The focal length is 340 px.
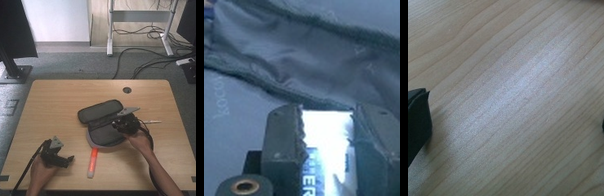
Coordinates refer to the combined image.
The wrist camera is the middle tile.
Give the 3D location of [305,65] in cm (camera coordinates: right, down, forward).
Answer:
(0.2, -1.7, 18.3)

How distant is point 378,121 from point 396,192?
1.00 inches

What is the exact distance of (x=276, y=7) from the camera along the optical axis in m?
0.176

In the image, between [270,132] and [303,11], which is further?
[303,11]

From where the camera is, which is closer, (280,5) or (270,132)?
(270,132)

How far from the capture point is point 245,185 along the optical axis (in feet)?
0.239

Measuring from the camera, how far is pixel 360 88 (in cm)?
17.7

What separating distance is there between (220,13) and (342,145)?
0.395 ft

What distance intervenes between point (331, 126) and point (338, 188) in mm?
21

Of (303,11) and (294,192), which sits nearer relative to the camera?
(294,192)

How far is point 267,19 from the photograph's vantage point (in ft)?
0.606

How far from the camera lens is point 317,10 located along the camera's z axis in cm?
17.4

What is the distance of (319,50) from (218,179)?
82mm

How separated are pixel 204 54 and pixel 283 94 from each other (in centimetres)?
5.2

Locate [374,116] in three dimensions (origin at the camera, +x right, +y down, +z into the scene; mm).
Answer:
(21, 6, 100)

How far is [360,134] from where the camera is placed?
97 mm

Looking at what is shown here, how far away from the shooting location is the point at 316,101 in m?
0.173

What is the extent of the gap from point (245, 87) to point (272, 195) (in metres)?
0.119

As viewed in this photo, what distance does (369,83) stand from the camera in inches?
6.88

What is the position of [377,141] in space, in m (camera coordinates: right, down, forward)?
(0.018, 0.011, 0.083)

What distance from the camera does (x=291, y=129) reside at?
0.302ft
